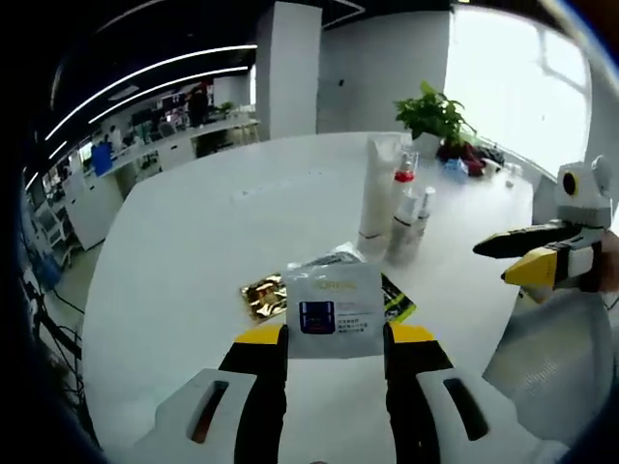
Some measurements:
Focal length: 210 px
estimated 3D distance, the potted plant at pixel x=432, y=114 to the white bench at pixel x=185, y=260	104.1 cm
the white bench at pixel x=185, y=260 depth estimate	29.7 cm
more distant of the potted plant at pixel x=432, y=114 / the white sachet at pixel x=333, y=311	the potted plant
camera range to the spot at x=257, y=156	75.0 cm
